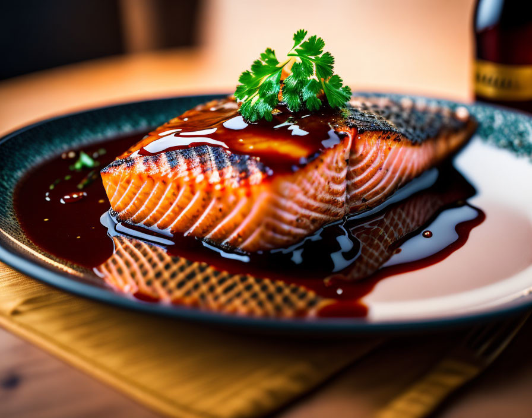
Query: Please report the distance between the lens and point (415,191). Give it in mm. Use a full sentence.
Result: Point (415,191) has a depth from the camera of 356mm.
Query: distance camera the parsley sprig at (294,85)
Give it in mm. Use a full sentence.
Result: The photo places the parsley sprig at (294,85) at a depth of 317mm.
Query: In this picture, how far from the camera is point (22,192) in mm? Use a full sentence.
Result: Point (22,192) lies at roughly 342mm from the camera.
Query: does the camera sit more than 200mm from point (232,129)
Result: yes
Query: What's the depth of point (2,170) in this frame in mm? Use a full sentence.
Result: Along the camera's viewing axis, point (2,170) is 347mm out.
Query: Please determine how far apart point (22,192) and the parsley sprig at (294,85) are. Give it in mm. Use a full sentence.
Result: In the real scene, point (22,192) and the parsley sprig at (294,85) are separated by 136mm, point to point.
